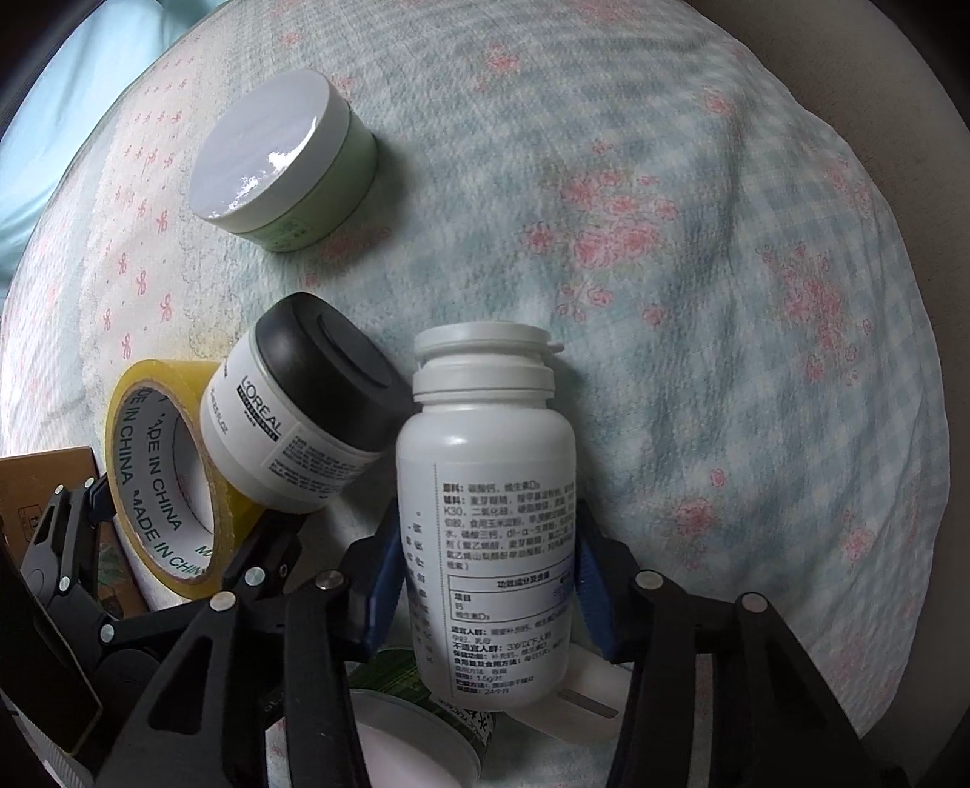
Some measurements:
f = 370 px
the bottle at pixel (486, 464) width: 1.7 inches
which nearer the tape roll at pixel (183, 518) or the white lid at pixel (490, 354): the white lid
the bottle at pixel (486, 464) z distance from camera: 3.1 inches
